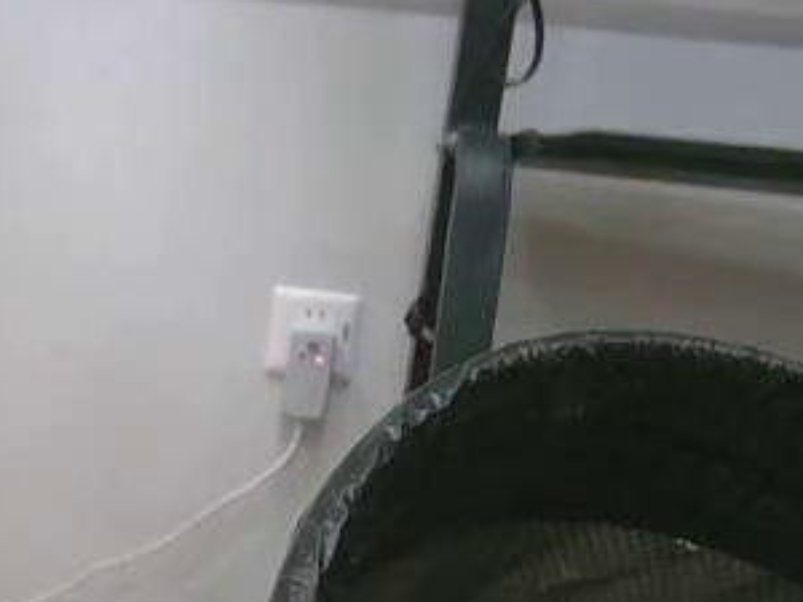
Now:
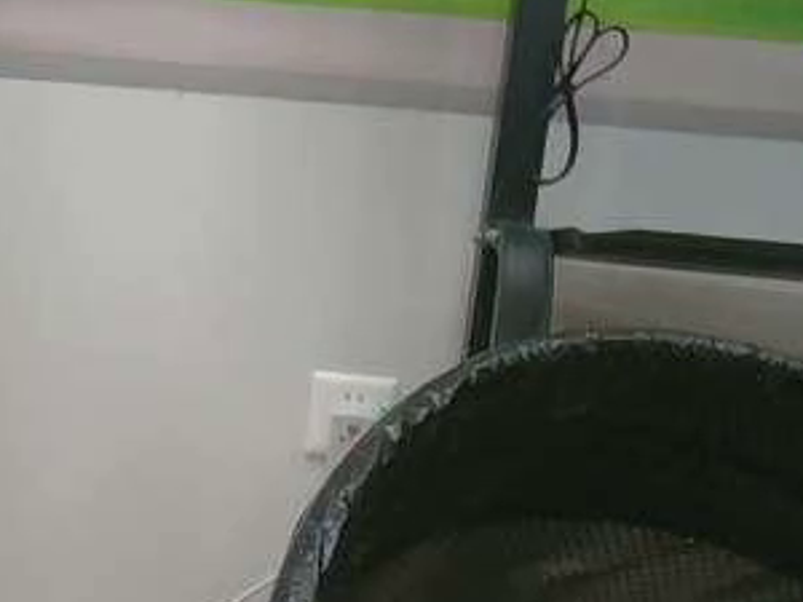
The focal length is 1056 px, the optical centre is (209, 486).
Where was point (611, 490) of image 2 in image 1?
moved
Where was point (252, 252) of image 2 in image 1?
[209, 161]
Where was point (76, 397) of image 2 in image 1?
[29, 312]
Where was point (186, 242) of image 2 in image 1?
[140, 149]
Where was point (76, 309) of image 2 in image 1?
[27, 219]
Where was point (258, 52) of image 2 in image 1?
out of view
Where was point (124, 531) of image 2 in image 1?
[80, 449]
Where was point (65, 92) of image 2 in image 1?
out of view
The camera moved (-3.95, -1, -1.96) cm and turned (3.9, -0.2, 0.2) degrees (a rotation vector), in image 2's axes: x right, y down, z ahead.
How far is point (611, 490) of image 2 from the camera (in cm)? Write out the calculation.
Match in image 1: it moved, so can't triangulate
Depth ≈ 26.5 cm
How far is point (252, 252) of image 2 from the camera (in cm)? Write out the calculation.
Match in image 1: (209, 161)
Lens distortion: small
Without the rotation = (209, 161) rotated by (-3.9, 0.2, -0.2) degrees = (212, 238)
Shift in x = 212 - 252 = -40 px
Pixels from centre = 212 - 209 = 3 px
Depth = (focal length × move right - pixels from centre × move ahead) / shift = (1056 × (-3.95) - 3 × (-1.96)) / (-40) = (-4171.2 - (-5.88)) / (-40) = -4165.32 / (-40) = 104.1 cm
